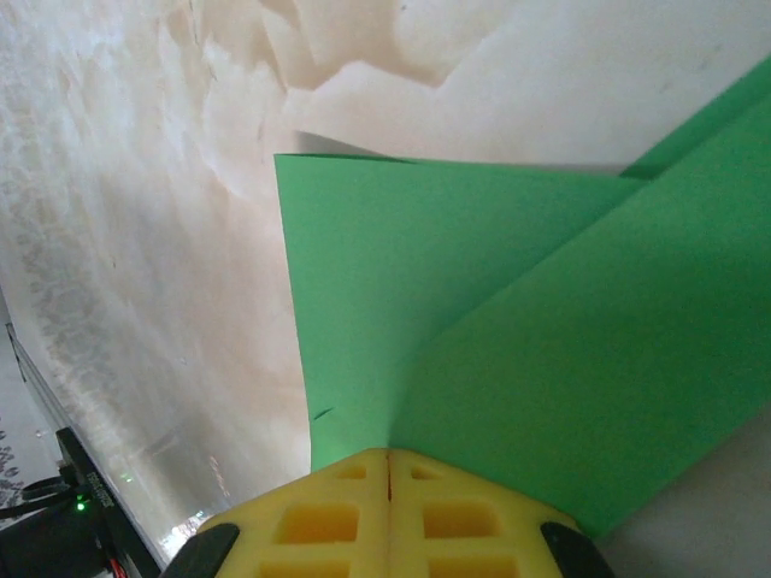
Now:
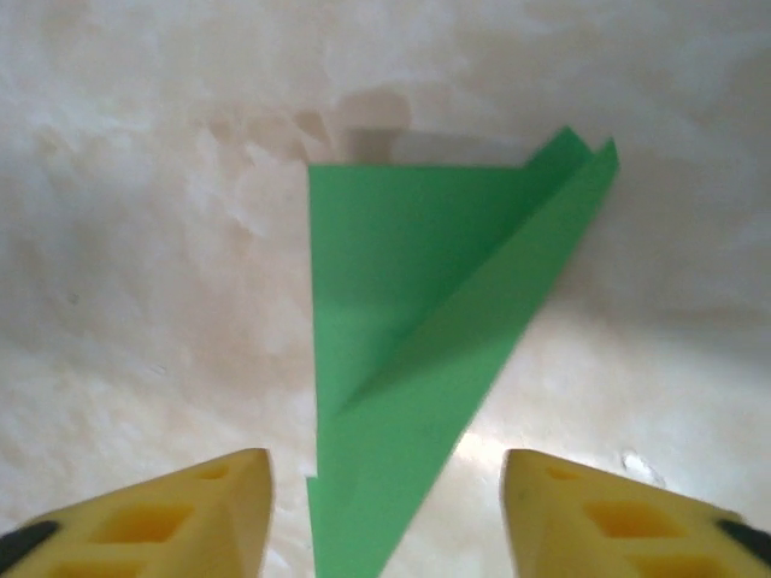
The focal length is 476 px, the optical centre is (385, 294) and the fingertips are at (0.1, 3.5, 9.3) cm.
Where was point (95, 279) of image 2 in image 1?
[122, 241]
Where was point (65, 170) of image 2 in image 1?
[80, 109]
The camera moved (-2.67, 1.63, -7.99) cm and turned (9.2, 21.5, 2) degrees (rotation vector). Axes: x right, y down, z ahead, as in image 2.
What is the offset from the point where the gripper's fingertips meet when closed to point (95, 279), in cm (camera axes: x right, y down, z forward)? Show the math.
Same point in image 1: (122, 241)
Lens distortion: small
Corrected for the turn = (122, 241) rotated by (-9.2, -21.5, -2) degrees = (-190, 330)
Disparity in x = -190 - 95 = -285 px
Pixels from centre = -190 - 385 = -575 px
Depth = (focal length · move right - pixels from centre · move ahead) / disparity = (476 · (-2.67) - (-575) · (-7.99)) / (-285) = (-1270.92 - 4594.25) / (-285) = -5865.17 / (-285) = 20.6 cm
Right of the camera ≈ -12.7 cm
Down from the camera ≈ -0.6 cm
From the fingertips = (right, down, depth) - fingertips = (-12.7, -0.6, 20.6) - (0.1, 3.5, 9.3) = (-12.8, -4.1, 11.3) cm
Between the fingers? no
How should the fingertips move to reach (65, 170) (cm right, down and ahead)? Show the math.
Same point in image 1: (80, 109)
Lens distortion: small
Corrected for the turn = (80, 109) rotated by (-9.2, -21.5, -2) degrees = (-247, 154)
Disparity in x = -247 - 65 = -312 px
Pixels from centre = -247 - 385 = -632 px
Depth = (focal length · move right - pixels from centre · move ahead) / disparity = (476 · (-2.67) - (-632) · (-7.99)) / (-312) = (-1270.92 - 5049.68) / (-312) = -6320.6 / (-312) = 20.3 cm
Right of the camera ≈ -13.9 cm
Down from the camera ≈ -5.4 cm
From the fingertips = (right, down, depth) - fingertips = (-13.9, -5.4, 20.3) - (0.1, 3.5, 9.3) = (-14.0, -8.9, 11.0) cm
Between the fingers? no
